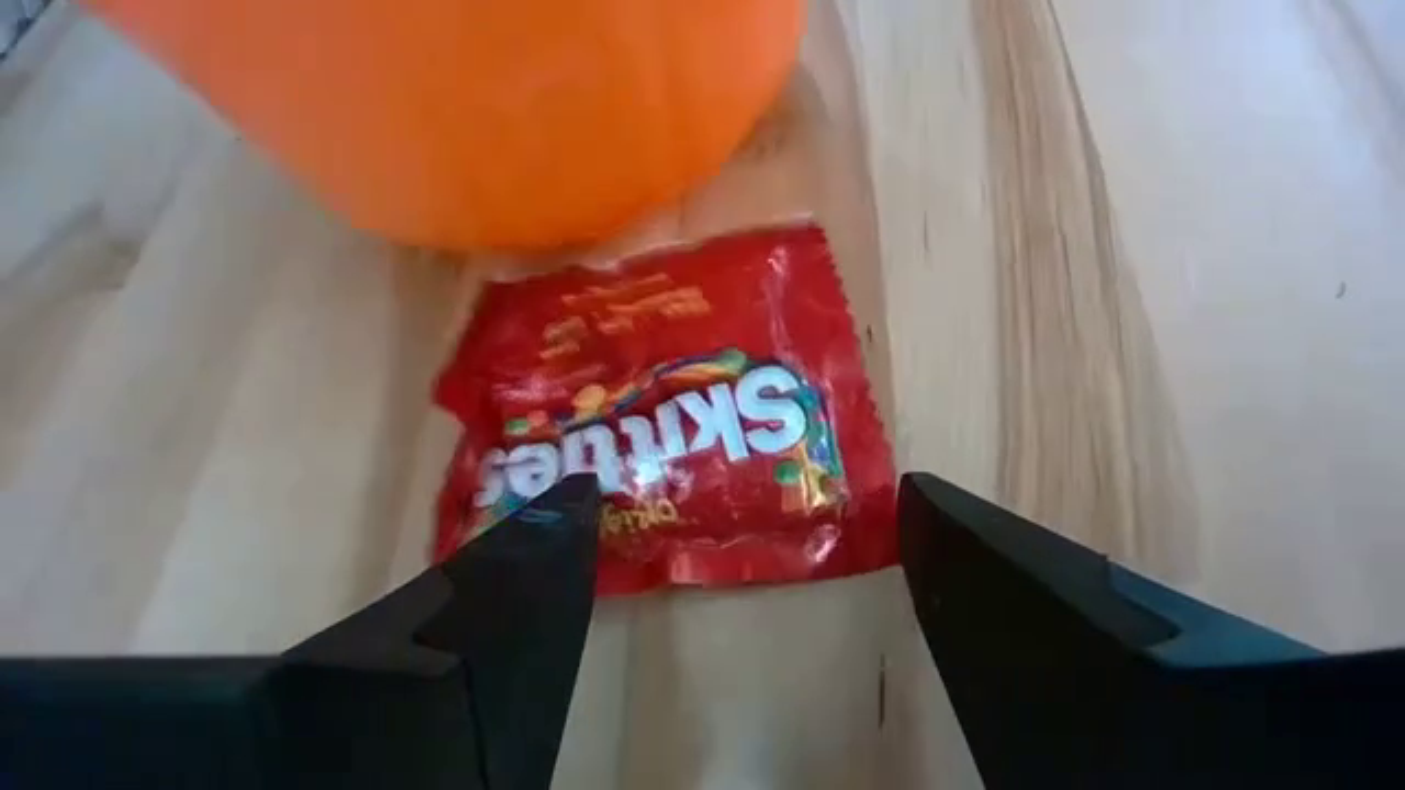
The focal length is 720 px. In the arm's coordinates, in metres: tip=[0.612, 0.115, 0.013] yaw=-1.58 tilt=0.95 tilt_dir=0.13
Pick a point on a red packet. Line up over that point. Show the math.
Red packet: at (659, 450)
Going straight down, the gripper lands at: (767, 513)
Error right in the picture: about -0.016 m
Error up in the picture: about 0.011 m
Picture right, in the arm's axes = (cos(yaw), sin(yaw)) = (cos(-1.58), sin(-1.58)) = (-0.009, -1.000)
Picture up, in the arm's axes = (-sin(yaw), cos(yaw)) = (1.000, -0.009)
Move = error right * picture right + error up * picture up = -0.016 * (-0.009, -1.000) + 0.011 * (1.000, -0.009) = (0.011, 0.016) m
Goal = tip + move = (0.612, 0.115) + (0.011, 0.016) = (0.623, 0.131) m
Length of the move = sqrt(0.011^2 + 0.016^2) = 0.019 m
Lined up before the move (within 0.02 m)? 0.019 < 0.02, so yes
